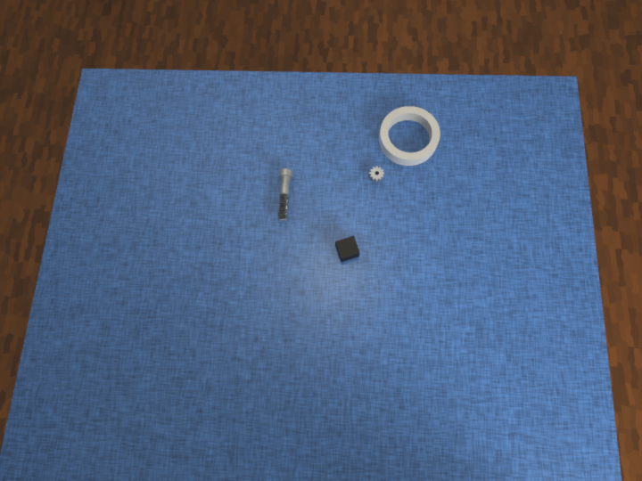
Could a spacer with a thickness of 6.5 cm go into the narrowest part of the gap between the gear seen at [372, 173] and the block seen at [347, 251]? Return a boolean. True
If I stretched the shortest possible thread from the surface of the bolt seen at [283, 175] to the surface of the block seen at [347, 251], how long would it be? 9.1 cm.
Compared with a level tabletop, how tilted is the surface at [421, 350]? 0°.
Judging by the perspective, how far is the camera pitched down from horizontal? 75°.
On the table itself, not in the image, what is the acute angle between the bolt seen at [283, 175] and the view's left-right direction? 87°.
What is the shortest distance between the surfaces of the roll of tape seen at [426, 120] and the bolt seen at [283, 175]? 16.2 cm.
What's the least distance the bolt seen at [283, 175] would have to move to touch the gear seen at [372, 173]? 13.1 cm.
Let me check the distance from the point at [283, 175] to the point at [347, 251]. 17.4 cm.
